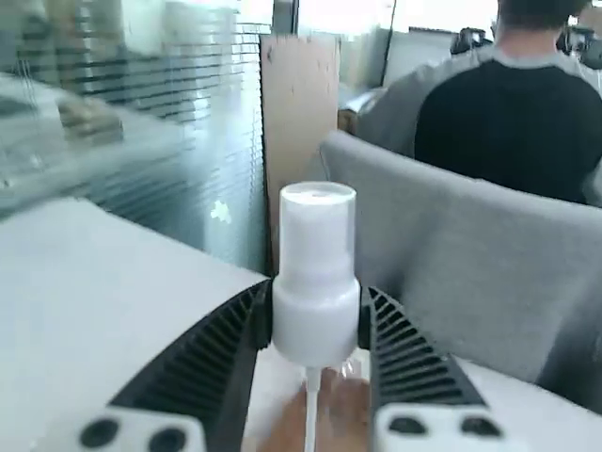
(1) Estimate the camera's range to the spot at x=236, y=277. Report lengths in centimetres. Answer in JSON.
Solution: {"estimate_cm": 59.8}
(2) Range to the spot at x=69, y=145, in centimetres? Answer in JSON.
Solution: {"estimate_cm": 79.7}
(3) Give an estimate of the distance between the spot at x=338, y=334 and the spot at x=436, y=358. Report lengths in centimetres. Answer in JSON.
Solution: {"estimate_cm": 3.4}
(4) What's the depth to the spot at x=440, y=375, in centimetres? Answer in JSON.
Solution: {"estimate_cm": 9.1}
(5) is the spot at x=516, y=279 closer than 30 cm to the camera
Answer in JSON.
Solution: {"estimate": false}
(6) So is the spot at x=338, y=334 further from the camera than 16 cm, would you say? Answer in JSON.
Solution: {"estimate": false}
